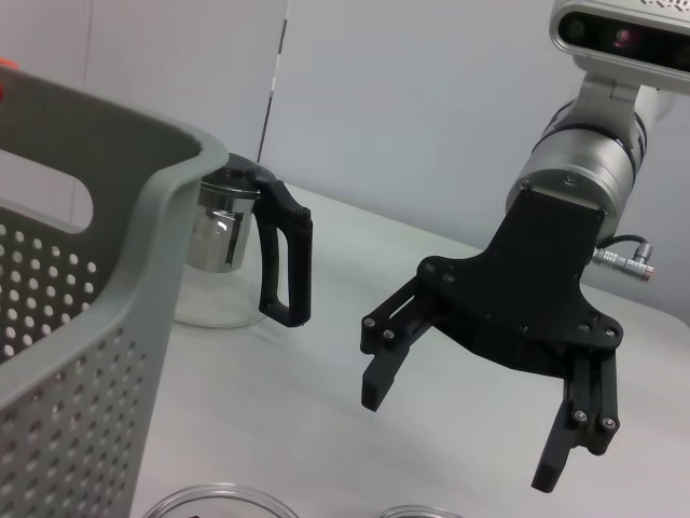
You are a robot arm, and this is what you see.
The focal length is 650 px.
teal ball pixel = not in the image
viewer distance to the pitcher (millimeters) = 499
